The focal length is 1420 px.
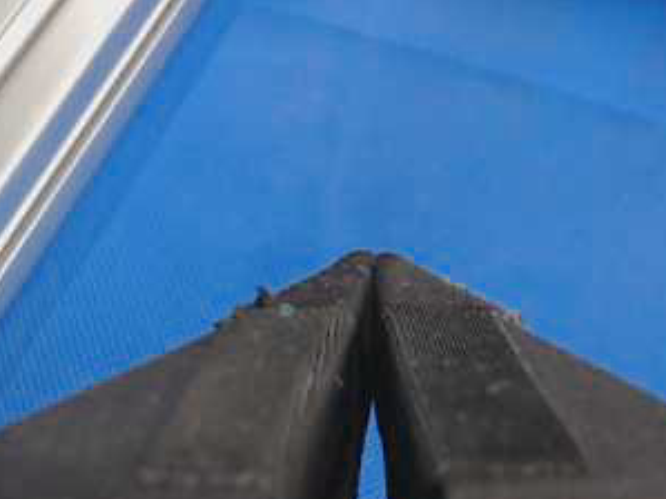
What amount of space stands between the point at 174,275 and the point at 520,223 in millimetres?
69

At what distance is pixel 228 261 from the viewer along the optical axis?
0.890 ft

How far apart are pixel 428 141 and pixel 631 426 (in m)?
0.207

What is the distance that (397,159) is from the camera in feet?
0.949

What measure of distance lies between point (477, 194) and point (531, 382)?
18.6 centimetres

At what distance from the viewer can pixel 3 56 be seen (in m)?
0.271

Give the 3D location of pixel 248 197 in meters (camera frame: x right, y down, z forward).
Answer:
(-0.017, -0.010, 0.282)

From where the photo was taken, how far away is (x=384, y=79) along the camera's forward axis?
0.996ft

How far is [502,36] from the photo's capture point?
313mm

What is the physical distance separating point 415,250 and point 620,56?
7.3cm

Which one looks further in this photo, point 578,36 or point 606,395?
point 578,36

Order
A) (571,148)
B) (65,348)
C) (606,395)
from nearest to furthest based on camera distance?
1. (606,395)
2. (65,348)
3. (571,148)

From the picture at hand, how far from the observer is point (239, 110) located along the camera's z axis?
0.296m

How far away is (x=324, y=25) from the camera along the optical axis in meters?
0.313

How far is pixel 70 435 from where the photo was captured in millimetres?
87

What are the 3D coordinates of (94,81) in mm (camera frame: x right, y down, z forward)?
(-46, -32, 273)

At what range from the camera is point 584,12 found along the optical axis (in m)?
0.319

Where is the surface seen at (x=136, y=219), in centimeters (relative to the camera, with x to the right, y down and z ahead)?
(-3.8, -0.6, 27.7)

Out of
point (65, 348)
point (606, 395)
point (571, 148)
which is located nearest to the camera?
point (606, 395)

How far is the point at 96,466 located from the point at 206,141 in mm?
212

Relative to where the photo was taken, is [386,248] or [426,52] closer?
[386,248]

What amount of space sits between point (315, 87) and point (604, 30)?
68 mm

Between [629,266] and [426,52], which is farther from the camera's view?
[426,52]
